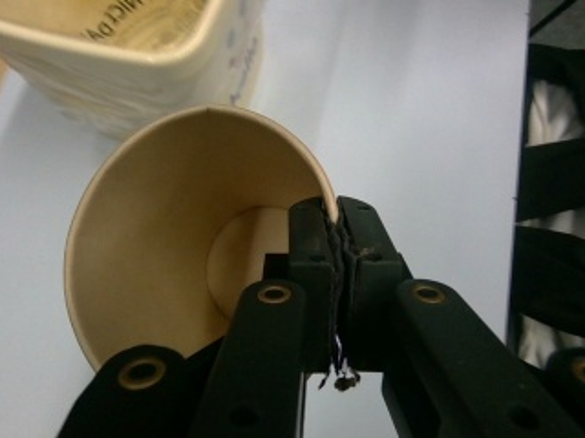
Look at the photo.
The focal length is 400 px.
[request] What is the distance between the camera and the spot at pixel (13, 420)?
[reply] From the viewpoint of this photo, the spot at pixel (13, 420) is 311 mm away.
[request] What is the distance between the camera and the spot at pixel (392, 59)?
[reply] From the viewpoint of this photo, the spot at pixel (392, 59) is 392 mm away.
[request] What is the distance between the camera and the spot at pixel (359, 119)?
[reply] From the viewpoint of this photo, the spot at pixel (359, 119) is 375 mm away.
[request] What is the distance between the camera and the spot at pixel (92, 249)?
[reply] From the viewpoint of this photo, the spot at pixel (92, 249) is 117 mm away.
[request] What is the distance between the camera and the spot at pixel (108, 126)?
[reply] From the viewpoint of this photo, the spot at pixel (108, 126) is 306 mm away.
[request] What is the distance between the camera and the spot at pixel (90, 227)?
[reply] From the viewpoint of this photo, the spot at pixel (90, 227) is 116 mm away.
[request] How far away does the spot at pixel (72, 66) sit from the point where this was shot?
[reply] From the viewpoint of this photo, the spot at pixel (72, 66) is 241 mm away.
[request] Find the real distance, not the image one, between the spot at pixel (72, 66) and the spot at pixel (90, 227).
[reply] A straight line from the spot at pixel (72, 66) to the spot at pixel (90, 227) would be 175 mm long.
